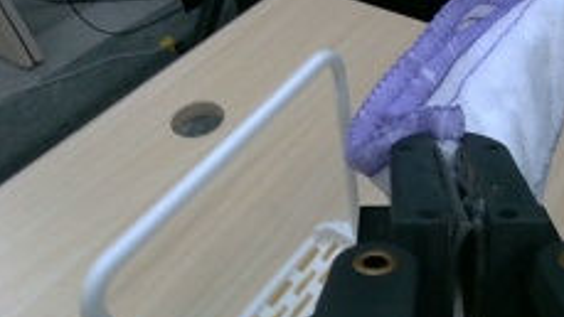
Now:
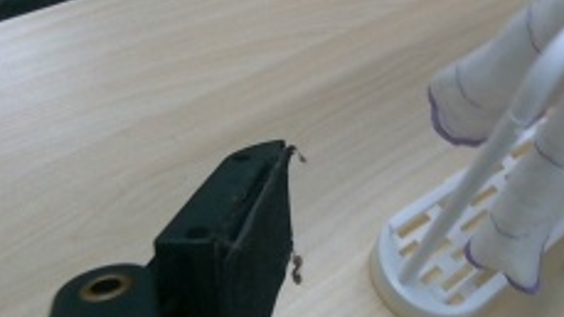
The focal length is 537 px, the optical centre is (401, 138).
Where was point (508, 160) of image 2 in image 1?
[291, 275]
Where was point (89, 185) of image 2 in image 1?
out of view
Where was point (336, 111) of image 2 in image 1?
[139, 285]
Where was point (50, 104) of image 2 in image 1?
out of view
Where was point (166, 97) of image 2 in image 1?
out of view
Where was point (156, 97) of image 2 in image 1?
out of view
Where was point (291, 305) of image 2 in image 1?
out of view
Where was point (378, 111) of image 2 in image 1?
[178, 270]
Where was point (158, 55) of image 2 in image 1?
out of view
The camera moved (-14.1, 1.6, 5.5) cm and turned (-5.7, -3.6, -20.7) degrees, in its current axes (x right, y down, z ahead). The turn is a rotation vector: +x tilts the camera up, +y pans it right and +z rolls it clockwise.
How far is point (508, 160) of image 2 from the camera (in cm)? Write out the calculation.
Same point in image 1: (291, 275)
Lens distortion: small
With the camera's turn undone = (291, 275) rotated by (5.7, 3.6, 20.7) degrees = (296, 179)
Disparity in x = 296 - 508 = -212 px
Pixels from centre = 296 - 401 = -105 px
Depth = (focal length * move right - pixels from centre * move ahead) / disparity = (537 * (-14.1) - (-105) * 5.5) / (-212) = (-7571.7 - (-577.5)) / (-212) = -6994.2 / (-212) = 33.0 cm
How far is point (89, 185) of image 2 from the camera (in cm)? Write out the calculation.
Same point in image 1: out of view, so can't triangulate
Depth by eye: about 28.2 cm
